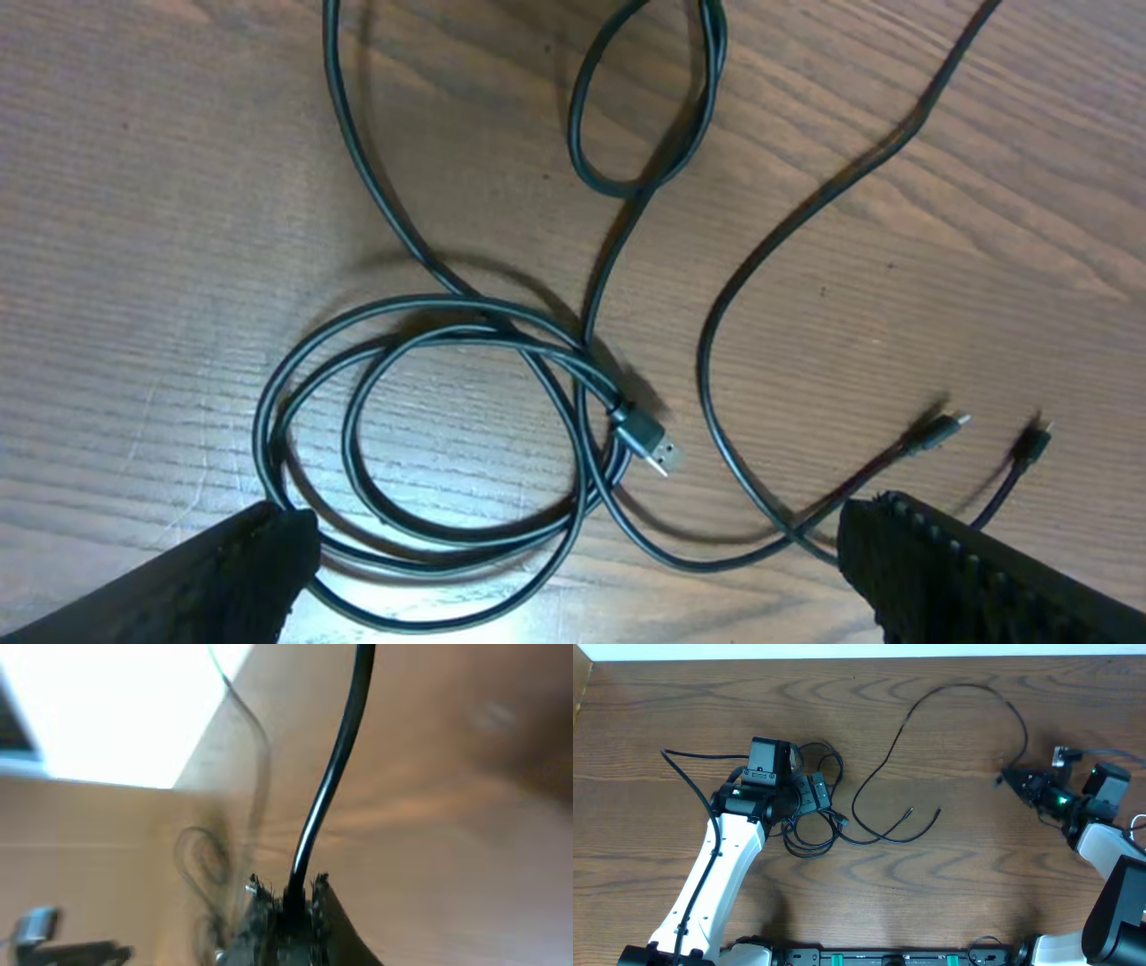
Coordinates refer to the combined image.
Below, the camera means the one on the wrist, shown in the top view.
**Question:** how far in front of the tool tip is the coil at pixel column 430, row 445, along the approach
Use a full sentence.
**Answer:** In the pointing direction, the distance still to close between the jaws and the coil at pixel column 430, row 445 is 10.7 cm.

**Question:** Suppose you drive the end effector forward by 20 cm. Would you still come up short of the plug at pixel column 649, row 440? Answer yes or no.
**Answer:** no

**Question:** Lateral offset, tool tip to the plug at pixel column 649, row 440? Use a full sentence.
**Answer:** The TCP must translate sideways to align with the plug at pixel column 649, row 440, by 2.9 cm right.

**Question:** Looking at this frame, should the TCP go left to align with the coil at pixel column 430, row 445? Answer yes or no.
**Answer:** yes

